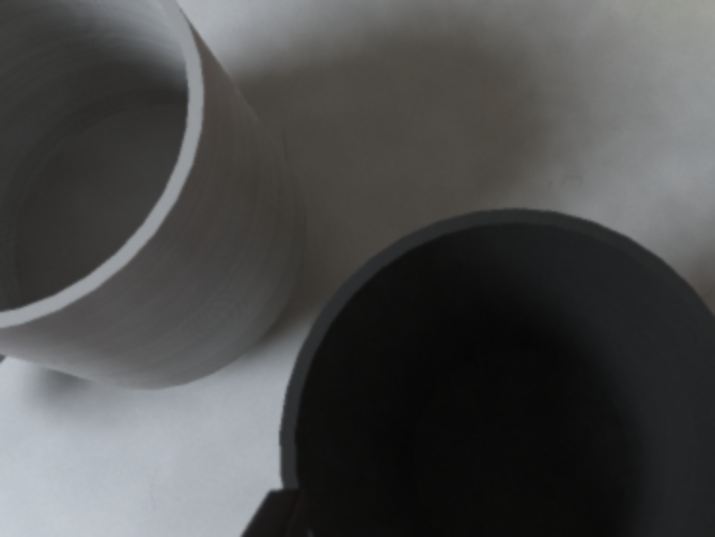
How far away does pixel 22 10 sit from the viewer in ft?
0.797

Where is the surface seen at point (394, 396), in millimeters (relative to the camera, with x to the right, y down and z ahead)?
(9, 31, 242)

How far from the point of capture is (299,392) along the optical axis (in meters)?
0.194

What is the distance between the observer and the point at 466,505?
25.8cm

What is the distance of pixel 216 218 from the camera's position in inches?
8.49

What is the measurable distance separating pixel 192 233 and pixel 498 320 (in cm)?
8.0

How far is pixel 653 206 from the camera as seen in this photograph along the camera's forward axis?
27.1cm

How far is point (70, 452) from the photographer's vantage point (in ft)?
0.931

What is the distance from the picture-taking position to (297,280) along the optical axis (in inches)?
11.19

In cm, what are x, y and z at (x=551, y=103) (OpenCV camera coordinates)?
(5.7, -4.8, 28.4)

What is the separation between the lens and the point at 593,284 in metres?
0.210
